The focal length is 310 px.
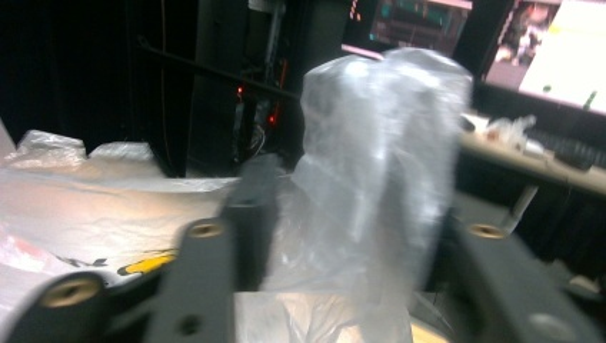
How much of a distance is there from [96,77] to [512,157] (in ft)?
5.23

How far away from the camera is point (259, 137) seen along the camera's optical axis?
1970 millimetres

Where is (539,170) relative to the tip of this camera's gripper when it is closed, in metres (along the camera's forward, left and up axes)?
(0.780, -0.681, 0.013)

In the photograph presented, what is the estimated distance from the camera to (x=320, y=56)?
1.81 meters

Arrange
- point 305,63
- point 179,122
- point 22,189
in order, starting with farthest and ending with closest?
point 305,63, point 179,122, point 22,189

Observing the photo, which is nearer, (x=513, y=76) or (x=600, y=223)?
(x=513, y=76)

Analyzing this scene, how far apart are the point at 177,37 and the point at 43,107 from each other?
58.7 cm

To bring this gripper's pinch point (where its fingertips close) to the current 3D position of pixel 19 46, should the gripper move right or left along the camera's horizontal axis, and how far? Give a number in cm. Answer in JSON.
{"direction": "left", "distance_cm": 99.0}

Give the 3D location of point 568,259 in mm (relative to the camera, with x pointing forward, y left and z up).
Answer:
(1657, -1434, -469)

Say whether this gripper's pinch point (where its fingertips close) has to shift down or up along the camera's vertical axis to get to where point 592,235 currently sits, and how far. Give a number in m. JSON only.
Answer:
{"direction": "down", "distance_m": 0.312}

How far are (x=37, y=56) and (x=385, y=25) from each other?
53.91 inches

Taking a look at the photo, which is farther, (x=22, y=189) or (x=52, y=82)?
(x=52, y=82)

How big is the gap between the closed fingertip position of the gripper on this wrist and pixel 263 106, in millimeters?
1904

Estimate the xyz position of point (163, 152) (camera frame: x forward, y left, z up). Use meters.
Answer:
(1.525, 0.681, 0.099)

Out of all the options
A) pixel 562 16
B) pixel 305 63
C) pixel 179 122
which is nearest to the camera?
pixel 562 16

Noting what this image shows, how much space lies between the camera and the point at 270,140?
6.782 feet

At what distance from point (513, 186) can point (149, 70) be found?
1710mm

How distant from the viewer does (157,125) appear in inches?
57.20

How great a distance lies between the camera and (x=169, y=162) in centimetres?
155.0

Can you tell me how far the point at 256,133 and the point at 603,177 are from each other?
5.273ft

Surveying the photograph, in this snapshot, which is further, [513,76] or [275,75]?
[275,75]

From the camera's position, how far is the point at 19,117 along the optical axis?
1141mm

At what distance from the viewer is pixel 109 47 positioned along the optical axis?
1284 millimetres

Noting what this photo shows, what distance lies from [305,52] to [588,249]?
1.86m

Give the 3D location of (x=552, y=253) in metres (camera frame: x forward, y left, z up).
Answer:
(1.676, -1.366, -0.443)

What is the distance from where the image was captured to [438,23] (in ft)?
4.19

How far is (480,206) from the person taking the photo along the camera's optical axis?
145.1 cm
